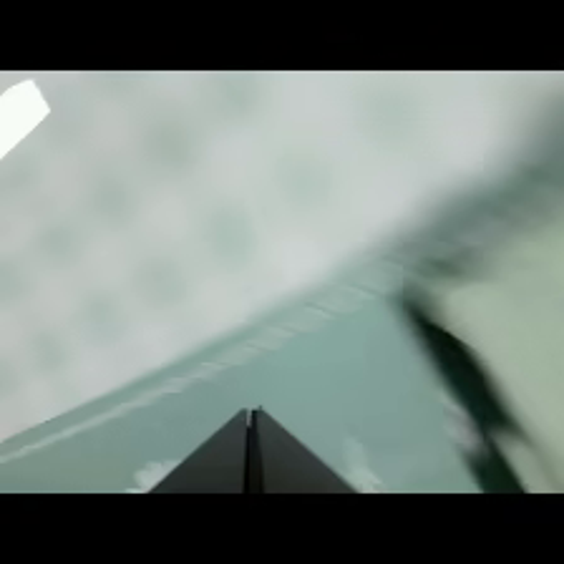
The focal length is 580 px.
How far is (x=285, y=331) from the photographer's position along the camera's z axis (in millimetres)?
461

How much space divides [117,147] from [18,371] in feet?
0.832

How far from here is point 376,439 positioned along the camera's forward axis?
44.5 cm

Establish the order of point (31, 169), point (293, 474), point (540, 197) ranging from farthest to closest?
point (31, 169)
point (540, 197)
point (293, 474)

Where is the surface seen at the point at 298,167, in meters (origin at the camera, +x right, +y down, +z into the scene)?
(0.040, -0.110, 0.435)

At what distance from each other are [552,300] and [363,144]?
167mm

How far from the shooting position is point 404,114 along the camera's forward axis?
40.2 centimetres

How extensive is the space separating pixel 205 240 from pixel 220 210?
0.094 ft

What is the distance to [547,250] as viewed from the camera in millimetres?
383

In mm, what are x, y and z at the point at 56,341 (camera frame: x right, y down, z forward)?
(-184, 27, 563)

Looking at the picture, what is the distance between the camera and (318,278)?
0.445 meters

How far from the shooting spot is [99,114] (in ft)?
1.621

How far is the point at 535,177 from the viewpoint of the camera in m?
0.382

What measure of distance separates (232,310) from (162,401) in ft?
0.372

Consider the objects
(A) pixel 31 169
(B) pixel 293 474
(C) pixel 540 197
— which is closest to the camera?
(B) pixel 293 474

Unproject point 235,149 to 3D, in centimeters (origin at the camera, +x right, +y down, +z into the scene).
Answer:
(-0.7, -12.8, 45.3)

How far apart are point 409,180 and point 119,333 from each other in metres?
0.285

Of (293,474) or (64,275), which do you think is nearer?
(293,474)

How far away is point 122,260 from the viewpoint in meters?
0.516

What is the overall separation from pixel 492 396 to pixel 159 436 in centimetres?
28.5

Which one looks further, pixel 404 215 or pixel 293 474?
pixel 404 215

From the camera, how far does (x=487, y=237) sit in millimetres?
397

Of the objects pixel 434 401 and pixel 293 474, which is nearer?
pixel 293 474
